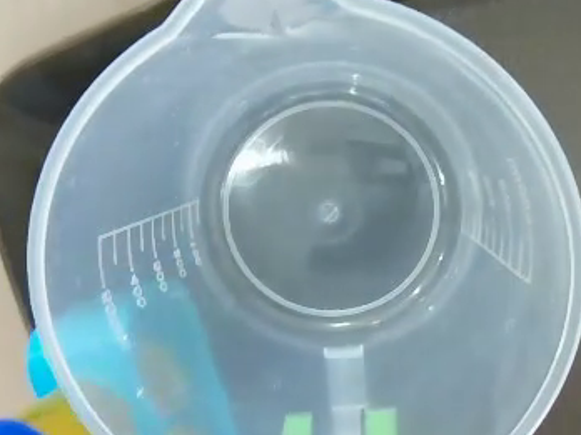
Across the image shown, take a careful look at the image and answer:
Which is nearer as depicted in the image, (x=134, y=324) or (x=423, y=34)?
(x=423, y=34)

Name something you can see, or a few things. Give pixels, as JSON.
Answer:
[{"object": "clear measuring beaker", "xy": [326, 212]}]

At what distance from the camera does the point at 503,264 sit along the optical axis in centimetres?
13.6

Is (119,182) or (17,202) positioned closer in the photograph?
(119,182)

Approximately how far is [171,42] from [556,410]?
195 mm

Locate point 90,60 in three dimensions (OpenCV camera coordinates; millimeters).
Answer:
(-70, -57, 204)

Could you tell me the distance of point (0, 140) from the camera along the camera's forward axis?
204 mm

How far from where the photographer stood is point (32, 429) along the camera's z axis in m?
0.13

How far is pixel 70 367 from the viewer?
4.02 inches

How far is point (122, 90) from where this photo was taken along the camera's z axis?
101 mm

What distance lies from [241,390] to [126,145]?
68mm

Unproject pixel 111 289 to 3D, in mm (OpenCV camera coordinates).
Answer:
(-37, 14, 122)

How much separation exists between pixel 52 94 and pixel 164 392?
0.445 feet

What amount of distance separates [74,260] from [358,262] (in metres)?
0.11

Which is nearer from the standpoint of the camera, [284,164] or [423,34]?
[423,34]

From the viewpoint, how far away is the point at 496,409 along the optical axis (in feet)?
0.35

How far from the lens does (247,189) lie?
0.629ft

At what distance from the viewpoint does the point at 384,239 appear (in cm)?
19.3
